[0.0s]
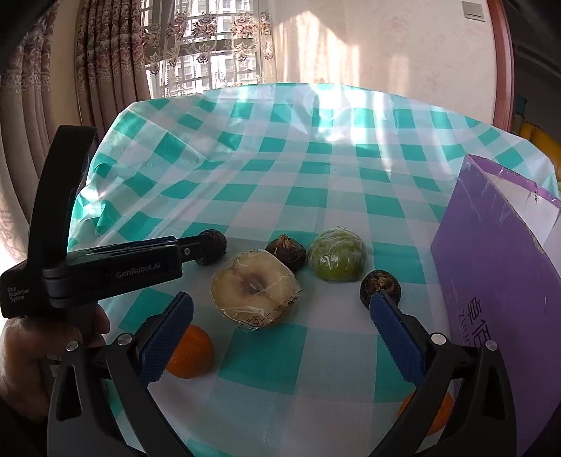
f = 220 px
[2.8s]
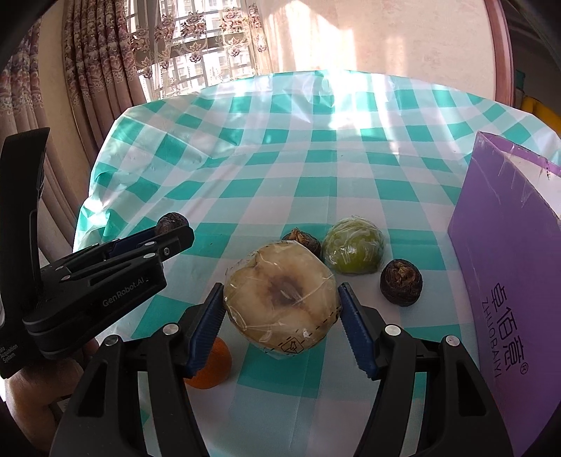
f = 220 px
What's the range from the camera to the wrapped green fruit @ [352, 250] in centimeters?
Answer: 16.4
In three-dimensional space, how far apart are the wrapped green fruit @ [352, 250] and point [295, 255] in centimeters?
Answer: 6.2
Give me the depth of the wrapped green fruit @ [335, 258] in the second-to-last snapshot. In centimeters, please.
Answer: 17.6
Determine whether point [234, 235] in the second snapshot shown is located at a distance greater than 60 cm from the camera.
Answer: no
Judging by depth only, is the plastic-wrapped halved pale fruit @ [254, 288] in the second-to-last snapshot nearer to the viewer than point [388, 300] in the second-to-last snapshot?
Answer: no
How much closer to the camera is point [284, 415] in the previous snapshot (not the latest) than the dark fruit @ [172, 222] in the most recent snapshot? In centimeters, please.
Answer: 6.2
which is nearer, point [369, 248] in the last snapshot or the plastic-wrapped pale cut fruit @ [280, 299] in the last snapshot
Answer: plastic-wrapped pale cut fruit @ [280, 299] in the last snapshot
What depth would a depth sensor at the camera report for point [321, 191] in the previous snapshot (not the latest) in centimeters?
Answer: 31.9
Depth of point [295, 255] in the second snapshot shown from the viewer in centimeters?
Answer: 12.4
